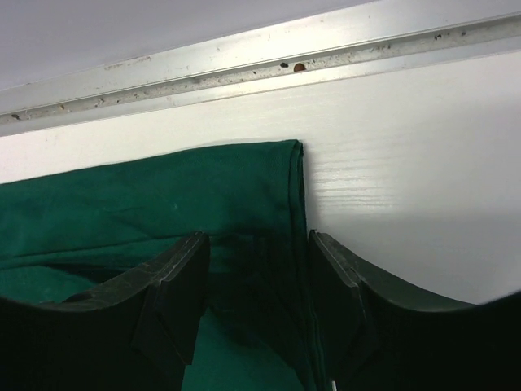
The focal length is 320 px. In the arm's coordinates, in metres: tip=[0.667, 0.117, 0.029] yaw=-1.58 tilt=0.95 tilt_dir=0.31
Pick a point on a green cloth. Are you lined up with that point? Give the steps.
Green cloth: pixel (109, 217)
Where the gripper would land, going straight down: (256, 233)
Error right in the image ≈ -0.095 m
Error up in the image ≈ 0.006 m
Image right, in the arm's axes = (cos(yaw), sin(yaw)) = (cos(-1.58), sin(-1.58)) = (-0.009, -1.000)
Image up, in the arm's axes = (-sin(yaw), cos(yaw)) = (1.000, -0.009)
Move = error right × image right + error up × image up = -0.095 × (-0.009, -1.000) + 0.006 × (1.000, -0.009) = (0.007, 0.095) m
Goal = tip + move = (0.667, 0.117) + (0.007, 0.095) = (0.674, 0.212) m
Length of the move = √(0.007² + 0.095²) = 0.095 m
Lined up (within 0.02 m)? 0.095 ≥ 0.02, so no
